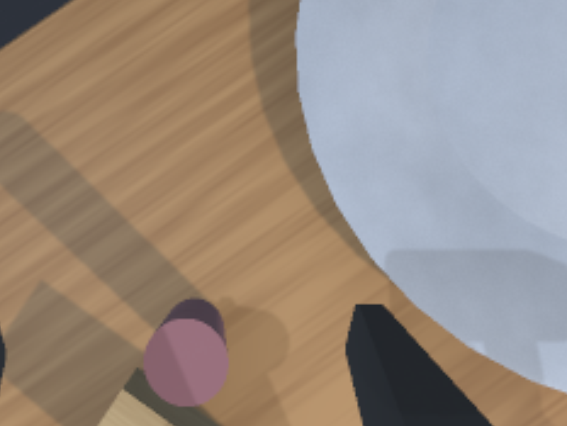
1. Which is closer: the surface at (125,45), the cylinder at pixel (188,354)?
the cylinder at pixel (188,354)
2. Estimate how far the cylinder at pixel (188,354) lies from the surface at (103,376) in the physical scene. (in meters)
roughly 0.090 metres
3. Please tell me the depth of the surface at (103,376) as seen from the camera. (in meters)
roughly 0.244 metres
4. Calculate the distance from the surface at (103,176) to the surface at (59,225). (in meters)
roughly 0.027 metres
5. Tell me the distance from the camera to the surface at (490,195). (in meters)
roughly 0.261 metres
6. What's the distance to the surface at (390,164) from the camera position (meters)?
roughly 0.249 metres
